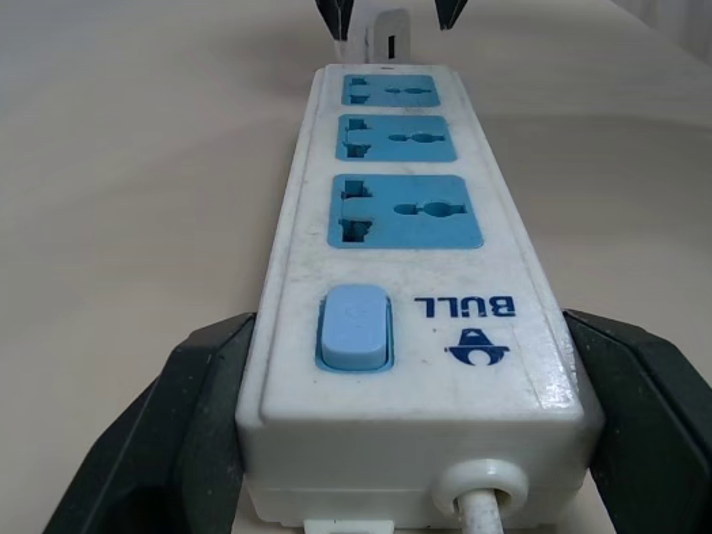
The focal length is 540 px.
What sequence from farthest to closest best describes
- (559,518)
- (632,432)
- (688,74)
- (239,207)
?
(688,74) > (239,207) > (559,518) > (632,432)

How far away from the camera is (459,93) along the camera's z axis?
19.5cm

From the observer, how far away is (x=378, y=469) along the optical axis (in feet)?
0.278

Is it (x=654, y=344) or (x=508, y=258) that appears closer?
(x=654, y=344)

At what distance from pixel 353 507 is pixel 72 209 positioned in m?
0.163

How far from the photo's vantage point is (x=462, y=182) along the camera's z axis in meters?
0.136

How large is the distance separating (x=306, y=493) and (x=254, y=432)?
1.8cm

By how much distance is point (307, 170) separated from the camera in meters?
0.145

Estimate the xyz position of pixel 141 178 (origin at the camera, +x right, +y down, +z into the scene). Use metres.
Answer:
(-0.086, -0.035, 0.216)

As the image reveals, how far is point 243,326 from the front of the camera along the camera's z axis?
0.094 meters

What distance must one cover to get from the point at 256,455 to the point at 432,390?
29 mm

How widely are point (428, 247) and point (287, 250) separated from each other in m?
0.030

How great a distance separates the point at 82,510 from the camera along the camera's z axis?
0.191 feet

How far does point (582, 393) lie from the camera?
8.1cm

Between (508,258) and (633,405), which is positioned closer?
(633,405)

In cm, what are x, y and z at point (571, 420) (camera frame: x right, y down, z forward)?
(3.2, 2.3, 7.7)

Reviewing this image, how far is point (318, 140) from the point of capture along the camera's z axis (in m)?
0.162

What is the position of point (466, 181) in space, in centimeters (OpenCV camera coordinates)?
(2.8, -2.2, 13.8)

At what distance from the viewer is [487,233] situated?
0.385ft

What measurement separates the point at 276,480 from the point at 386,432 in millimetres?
21

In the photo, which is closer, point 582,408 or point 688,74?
point 582,408

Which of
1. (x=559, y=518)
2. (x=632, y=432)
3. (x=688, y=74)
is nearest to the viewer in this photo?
(x=632, y=432)
